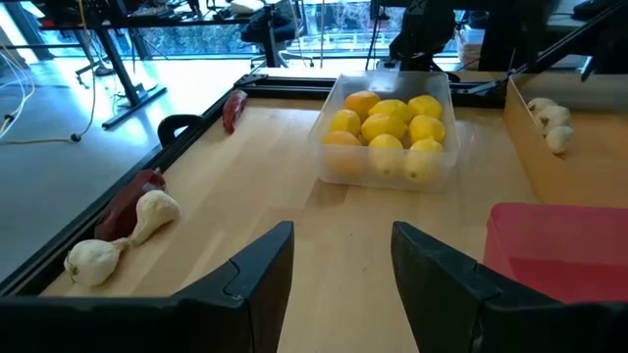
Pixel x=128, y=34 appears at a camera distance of 12 feet.
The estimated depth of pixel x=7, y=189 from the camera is 7 feet.
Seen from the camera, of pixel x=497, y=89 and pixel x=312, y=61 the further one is pixel x=312, y=61.
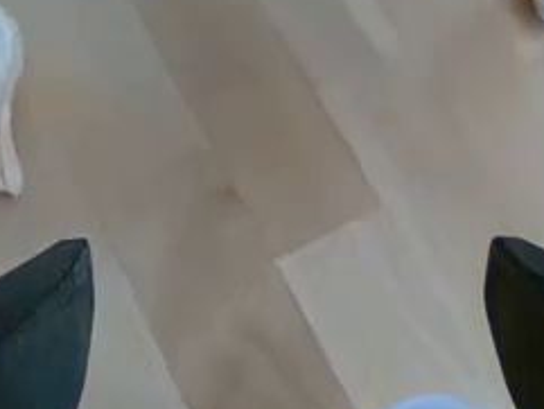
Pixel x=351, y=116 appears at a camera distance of 1 foot.
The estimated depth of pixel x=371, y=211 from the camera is 1 foot.
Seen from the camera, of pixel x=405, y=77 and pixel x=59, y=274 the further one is pixel x=405, y=77.
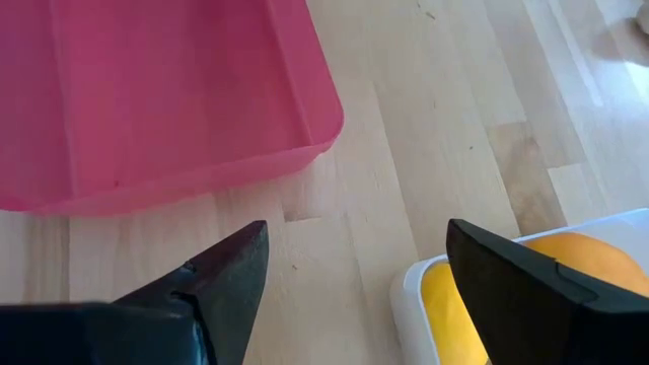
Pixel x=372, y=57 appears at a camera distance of 1 foot.
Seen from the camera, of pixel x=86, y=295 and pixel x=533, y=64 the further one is pixel x=533, y=64.
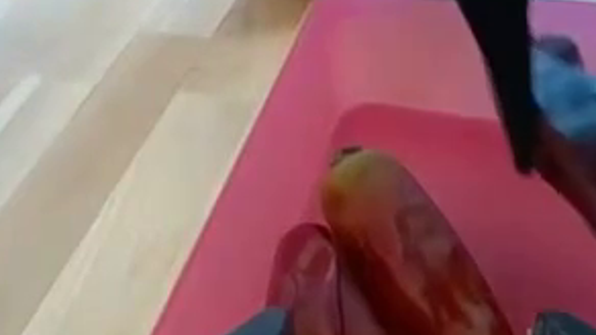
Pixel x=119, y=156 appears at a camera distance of 1 foot.
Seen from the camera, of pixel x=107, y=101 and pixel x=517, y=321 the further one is pixel x=107, y=101.
